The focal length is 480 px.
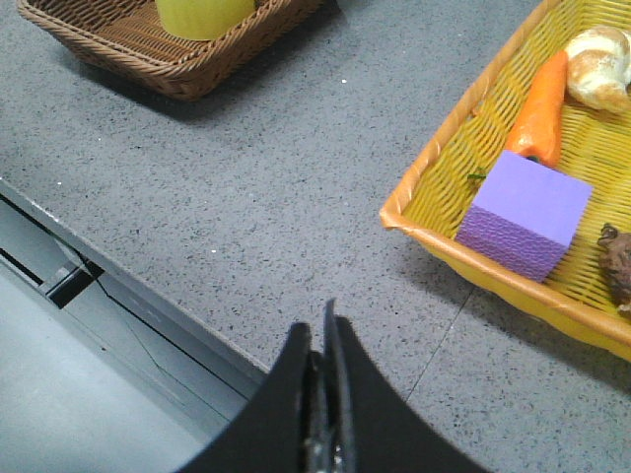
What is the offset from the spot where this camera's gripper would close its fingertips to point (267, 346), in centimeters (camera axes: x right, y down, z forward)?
(-3.3, 4.9, 20.7)

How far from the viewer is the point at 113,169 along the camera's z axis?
17.08 inches

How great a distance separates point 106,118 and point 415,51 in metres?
0.332

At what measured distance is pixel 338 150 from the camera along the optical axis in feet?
1.448

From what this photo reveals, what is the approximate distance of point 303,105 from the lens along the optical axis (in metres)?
0.483

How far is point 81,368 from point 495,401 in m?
1.150

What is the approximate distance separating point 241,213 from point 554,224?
229 mm

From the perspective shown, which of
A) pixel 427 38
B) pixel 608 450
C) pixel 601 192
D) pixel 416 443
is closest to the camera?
pixel 416 443

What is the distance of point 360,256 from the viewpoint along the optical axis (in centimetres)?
36.6

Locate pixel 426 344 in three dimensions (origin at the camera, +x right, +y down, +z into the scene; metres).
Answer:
(0.075, 0.079, 0.321)

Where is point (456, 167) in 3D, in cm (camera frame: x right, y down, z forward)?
(10.7, -4.3, 36.1)

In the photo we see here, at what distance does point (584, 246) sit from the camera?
35.5 centimetres

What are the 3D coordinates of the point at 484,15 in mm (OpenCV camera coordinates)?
(204, -249, 581)

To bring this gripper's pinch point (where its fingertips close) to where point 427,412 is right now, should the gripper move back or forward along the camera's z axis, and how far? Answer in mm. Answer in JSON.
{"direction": "forward", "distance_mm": 177}

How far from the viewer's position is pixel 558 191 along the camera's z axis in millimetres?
307

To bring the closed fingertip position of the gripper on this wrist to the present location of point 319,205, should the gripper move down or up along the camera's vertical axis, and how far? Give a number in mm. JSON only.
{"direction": "up", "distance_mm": 48}

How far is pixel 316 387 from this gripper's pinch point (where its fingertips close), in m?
0.021

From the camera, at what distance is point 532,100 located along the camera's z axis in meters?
0.406

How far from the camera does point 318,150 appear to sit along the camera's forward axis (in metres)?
0.442

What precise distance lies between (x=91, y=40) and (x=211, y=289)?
26.8 centimetres

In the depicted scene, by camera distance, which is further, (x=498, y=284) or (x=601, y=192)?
(x=601, y=192)

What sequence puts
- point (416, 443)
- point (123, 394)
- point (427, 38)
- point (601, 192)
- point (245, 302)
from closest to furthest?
point (416, 443), point (245, 302), point (601, 192), point (427, 38), point (123, 394)

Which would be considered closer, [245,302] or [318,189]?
[245,302]

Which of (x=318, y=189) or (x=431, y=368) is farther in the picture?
(x=318, y=189)

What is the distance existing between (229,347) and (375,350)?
0.319 feet

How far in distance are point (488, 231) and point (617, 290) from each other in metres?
0.094

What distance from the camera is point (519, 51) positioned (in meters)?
0.425
